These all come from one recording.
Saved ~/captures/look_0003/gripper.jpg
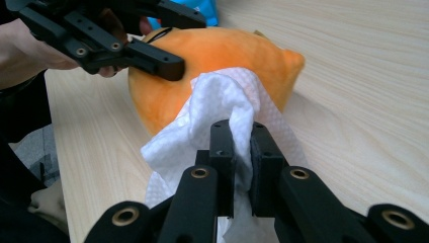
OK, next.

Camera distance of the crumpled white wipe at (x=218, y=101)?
3.8 inches

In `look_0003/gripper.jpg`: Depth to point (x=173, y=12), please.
6.7 inches

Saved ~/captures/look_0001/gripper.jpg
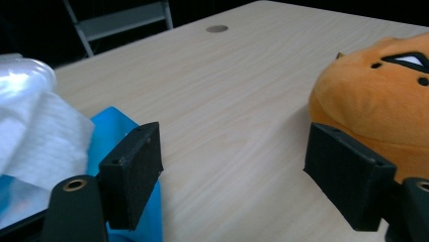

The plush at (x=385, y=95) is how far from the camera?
5.7 inches

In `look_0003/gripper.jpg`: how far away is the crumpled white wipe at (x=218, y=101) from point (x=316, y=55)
8.7 inches

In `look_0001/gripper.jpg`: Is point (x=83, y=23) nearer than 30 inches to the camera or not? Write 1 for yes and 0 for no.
0

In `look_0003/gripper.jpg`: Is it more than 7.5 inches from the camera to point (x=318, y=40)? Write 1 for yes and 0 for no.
1

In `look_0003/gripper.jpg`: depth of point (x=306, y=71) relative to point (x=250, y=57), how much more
4.1 inches

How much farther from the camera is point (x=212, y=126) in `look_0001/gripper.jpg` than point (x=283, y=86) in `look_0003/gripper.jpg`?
3.6 inches

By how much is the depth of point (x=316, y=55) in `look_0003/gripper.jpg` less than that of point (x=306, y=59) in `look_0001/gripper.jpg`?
3.4 inches

